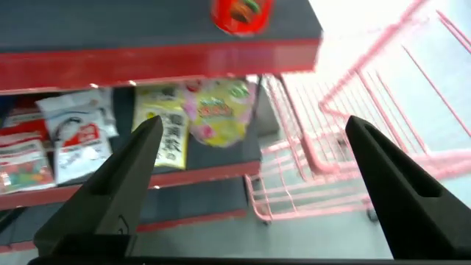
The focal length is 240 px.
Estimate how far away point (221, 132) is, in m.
0.609
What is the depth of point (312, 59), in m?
0.291
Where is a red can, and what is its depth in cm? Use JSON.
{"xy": [241, 15], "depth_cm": 23.9}
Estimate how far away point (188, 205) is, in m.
0.982
